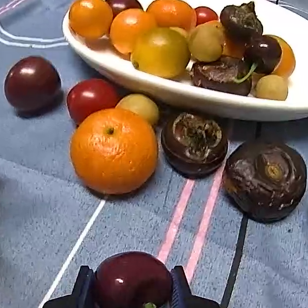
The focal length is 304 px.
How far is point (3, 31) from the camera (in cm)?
27.9
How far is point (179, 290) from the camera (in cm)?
10.4
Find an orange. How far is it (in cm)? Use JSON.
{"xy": [114, 151], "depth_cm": 13.5}
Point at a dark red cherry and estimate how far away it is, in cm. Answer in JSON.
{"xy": [131, 290], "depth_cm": 10.6}
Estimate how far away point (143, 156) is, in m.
0.139
